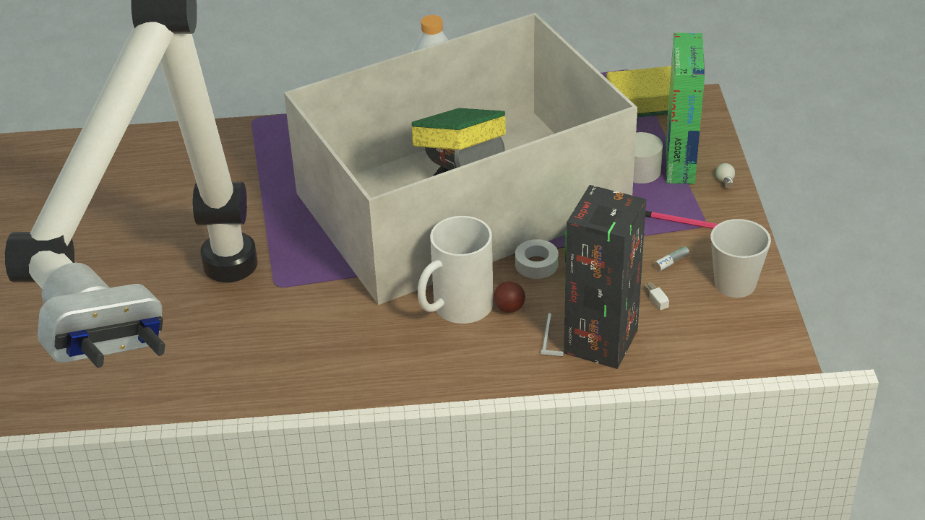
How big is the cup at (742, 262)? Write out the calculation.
True span ≈ 9.9 cm
Endpoints: (739, 218), (745, 296)
Span in the image = √((745 − 739)² + (296 − 218)²) = 78 px
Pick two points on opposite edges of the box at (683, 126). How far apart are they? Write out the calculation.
True span ≈ 20.5 cm
Endpoints: (679, 183), (690, 33)
Span in the image = √((690 − 679)² + (183 − 33)²) = 150 px
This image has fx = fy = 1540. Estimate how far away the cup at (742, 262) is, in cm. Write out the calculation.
Distance = focal length × true span ÷ span in the image = 1540 × 9.9 ÷ 78 = 195.5 cm
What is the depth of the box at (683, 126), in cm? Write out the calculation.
Distance = focal length × true span ÷ span in the image = 1540 × 20.5 ÷ 150 = 210.5 cm
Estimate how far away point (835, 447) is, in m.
1.729
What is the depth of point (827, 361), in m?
2.744
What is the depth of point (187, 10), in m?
1.631
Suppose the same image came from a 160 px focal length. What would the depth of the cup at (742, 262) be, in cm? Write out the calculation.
Distance = focal length × true span ÷ span in the image = 160 × 9.9 ÷ 78 = 20.3 cm
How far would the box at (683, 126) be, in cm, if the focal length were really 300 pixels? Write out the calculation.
Distance = focal length × true span ÷ span in the image = 300 × 20.5 ÷ 150 = 41.0 cm
